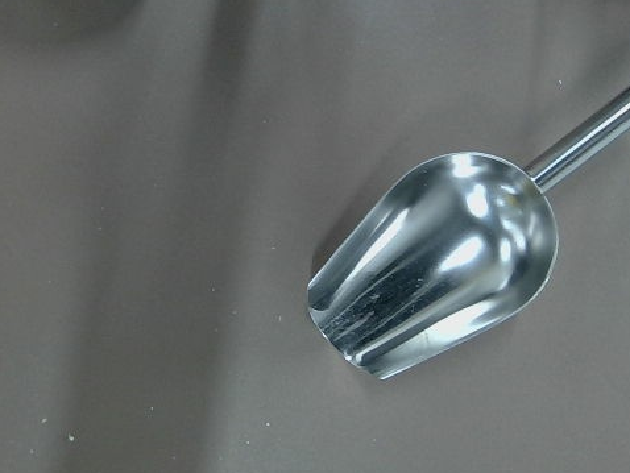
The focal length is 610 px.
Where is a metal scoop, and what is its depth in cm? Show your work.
Pixel: (454, 249)
Edges: (452, 154), (554, 256)
Apparent size = √((554 − 452)² + (256 − 154)²) = 144 px
True size ≈ 7.7 cm
Depth = focal length × true size / apparent size = 610 × 7.7 / 144 = 32.6 cm
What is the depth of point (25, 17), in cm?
36.9
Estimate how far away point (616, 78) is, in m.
0.374
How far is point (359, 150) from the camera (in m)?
0.371
